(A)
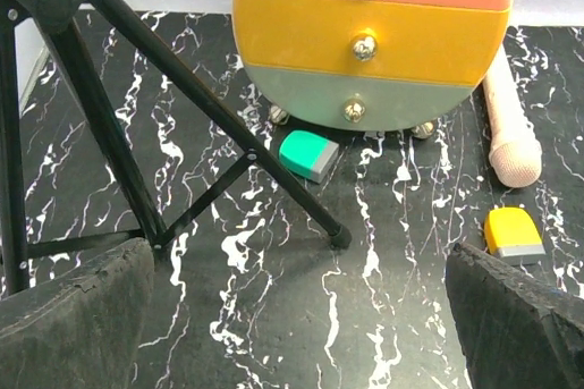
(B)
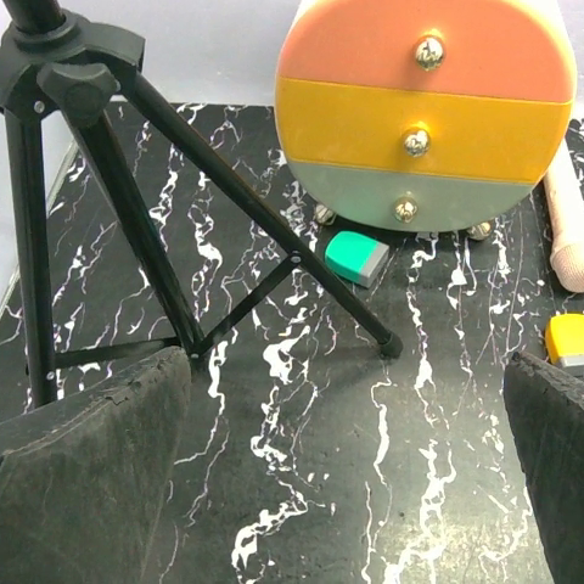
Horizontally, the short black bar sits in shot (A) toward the left.
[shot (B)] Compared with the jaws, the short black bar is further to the left in the image.
